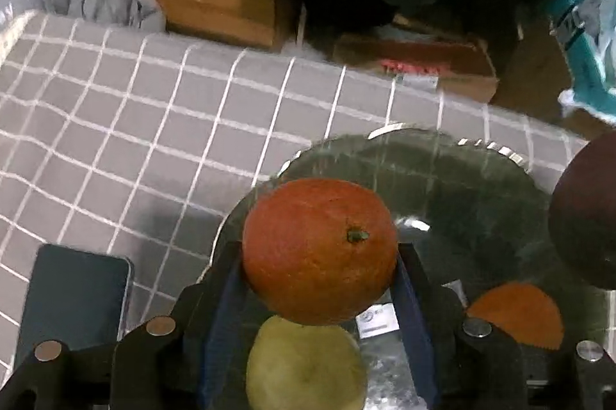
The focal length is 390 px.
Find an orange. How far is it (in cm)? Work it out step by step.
Position in the image: (320, 239)
Endpoints: (243, 251), (396, 251)
Span in pixels = 396 - 243 = 153 px
Physical span ≈ 4.0 cm
Distance from the camera = focal length · physical span / span in pixels = 390 · 4.0 / 153 = 10.2 cm
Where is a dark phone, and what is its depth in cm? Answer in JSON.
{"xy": [79, 291], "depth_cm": 20.6}
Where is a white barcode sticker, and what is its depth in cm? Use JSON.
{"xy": [377, 320], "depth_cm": 22.8}
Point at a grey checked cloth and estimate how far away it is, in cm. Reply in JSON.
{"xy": [118, 141], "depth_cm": 26.8}
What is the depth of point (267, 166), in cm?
27.2
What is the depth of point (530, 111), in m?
0.532
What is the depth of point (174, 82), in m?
0.286
